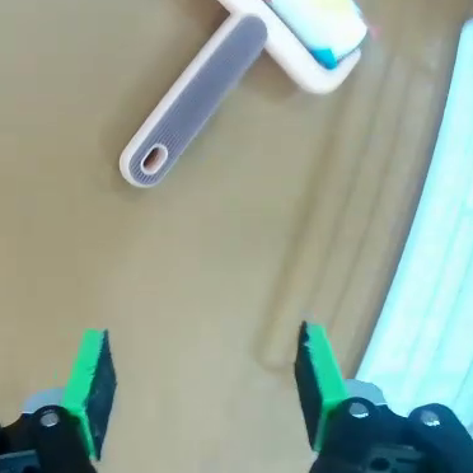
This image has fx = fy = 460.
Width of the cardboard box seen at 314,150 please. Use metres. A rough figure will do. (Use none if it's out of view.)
none
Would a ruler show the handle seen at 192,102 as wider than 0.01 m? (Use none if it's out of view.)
Yep
